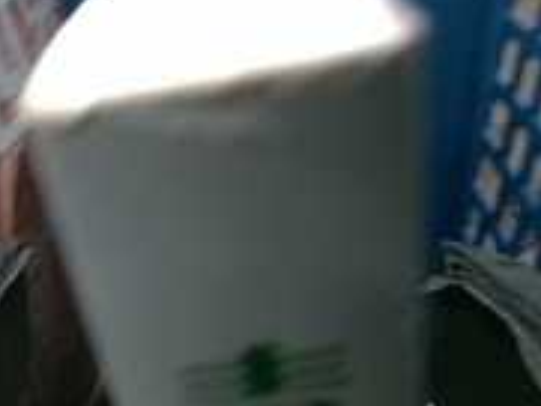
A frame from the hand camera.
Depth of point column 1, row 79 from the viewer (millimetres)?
150 mm

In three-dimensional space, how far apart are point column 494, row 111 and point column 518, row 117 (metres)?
0.026 m

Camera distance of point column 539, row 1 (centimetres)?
19.6 cm

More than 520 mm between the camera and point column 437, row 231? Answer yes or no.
no

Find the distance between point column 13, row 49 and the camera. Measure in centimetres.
15.9 cm

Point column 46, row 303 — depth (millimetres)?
155 mm

